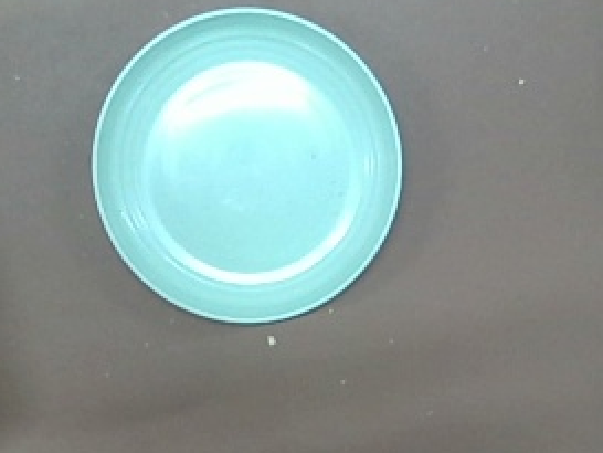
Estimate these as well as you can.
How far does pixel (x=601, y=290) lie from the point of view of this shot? The distance from the camera to pixel (x=601, y=290) is 59.7 centimetres.
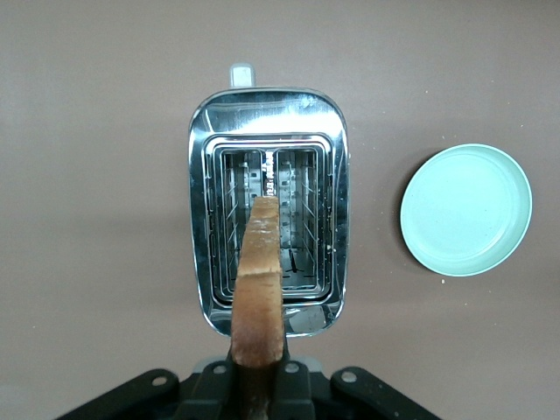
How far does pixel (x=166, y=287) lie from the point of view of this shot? The distance from the camera to pixel (x=166, y=287) is 51.8 centimetres.
